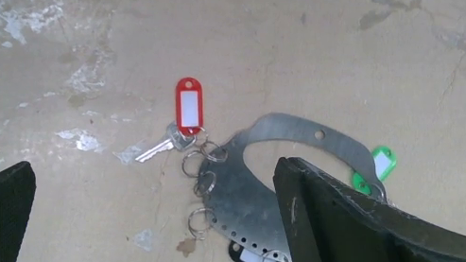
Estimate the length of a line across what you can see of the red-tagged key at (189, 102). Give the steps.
Actual size ≈ 4.9 cm
Edge pixels: (189, 78), (189, 135)
Size in pixels = 135 - 78 = 57 px
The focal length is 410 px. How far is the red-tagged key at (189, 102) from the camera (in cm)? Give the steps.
Distance from the camera = focal length × actual size / size in pixels = 410 × 4.9 / 57 = 35.2 cm
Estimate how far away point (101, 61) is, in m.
0.342
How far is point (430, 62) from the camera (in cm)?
36.8
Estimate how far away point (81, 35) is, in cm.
34.3
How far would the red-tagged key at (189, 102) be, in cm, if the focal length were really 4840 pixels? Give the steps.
Distance from the camera = focal length × actual size / size in pixels = 4840 × 4.9 / 57 = 416.1 cm
